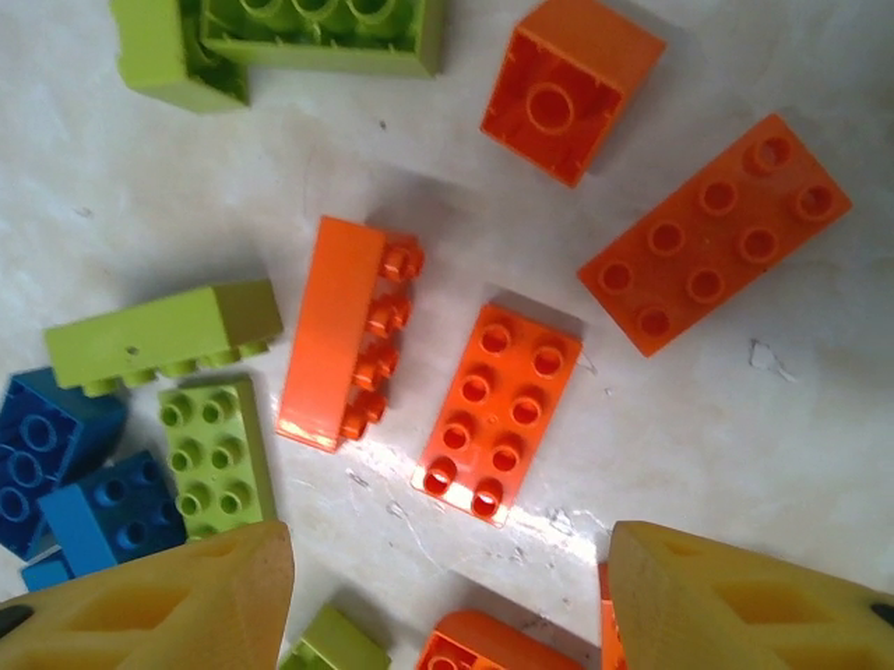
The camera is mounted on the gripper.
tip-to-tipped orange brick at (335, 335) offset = 0.030 metres to the left, 0.009 metres up and 0.066 metres forward
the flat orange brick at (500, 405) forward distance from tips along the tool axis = 0.071 metres
